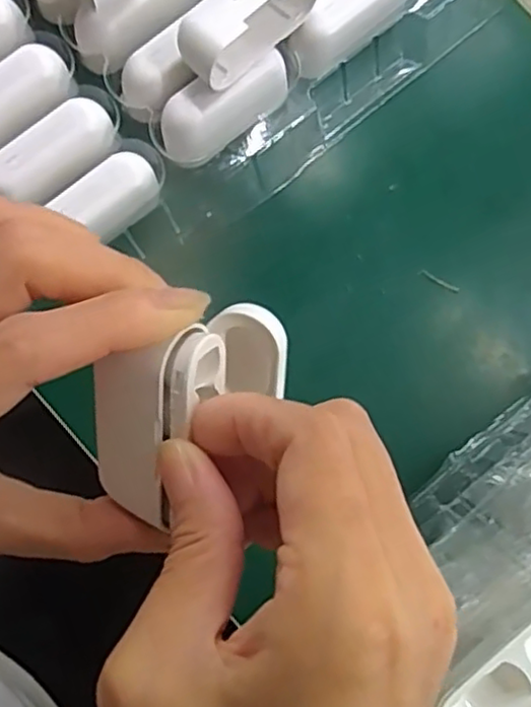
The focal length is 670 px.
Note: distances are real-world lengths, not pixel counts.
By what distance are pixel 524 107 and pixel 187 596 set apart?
323 mm

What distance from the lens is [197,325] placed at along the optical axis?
0.17m

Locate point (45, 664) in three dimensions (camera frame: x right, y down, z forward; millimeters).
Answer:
(-128, 182, 390)

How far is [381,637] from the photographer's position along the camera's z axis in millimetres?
122

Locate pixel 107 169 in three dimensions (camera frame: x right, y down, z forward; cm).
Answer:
(-6.7, -7.7, 28.3)

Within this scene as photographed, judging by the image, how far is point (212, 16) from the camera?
0.27m

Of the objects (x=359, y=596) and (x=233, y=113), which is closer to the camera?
(x=359, y=596)

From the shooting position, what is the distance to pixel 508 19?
337 mm

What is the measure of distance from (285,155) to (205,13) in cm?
7.0

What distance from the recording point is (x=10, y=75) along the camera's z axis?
285 mm

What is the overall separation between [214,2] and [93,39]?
0.06m

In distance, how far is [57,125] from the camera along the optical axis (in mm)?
283

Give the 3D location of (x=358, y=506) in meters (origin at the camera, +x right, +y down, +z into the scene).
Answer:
(0.019, 0.031, 0.137)

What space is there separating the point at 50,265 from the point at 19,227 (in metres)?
0.01

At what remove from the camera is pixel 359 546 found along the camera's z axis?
131mm

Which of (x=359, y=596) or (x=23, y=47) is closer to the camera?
(x=359, y=596)

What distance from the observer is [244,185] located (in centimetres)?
30.7

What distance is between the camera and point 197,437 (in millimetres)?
173

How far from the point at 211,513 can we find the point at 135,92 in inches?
7.98

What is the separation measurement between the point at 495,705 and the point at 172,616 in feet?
0.40
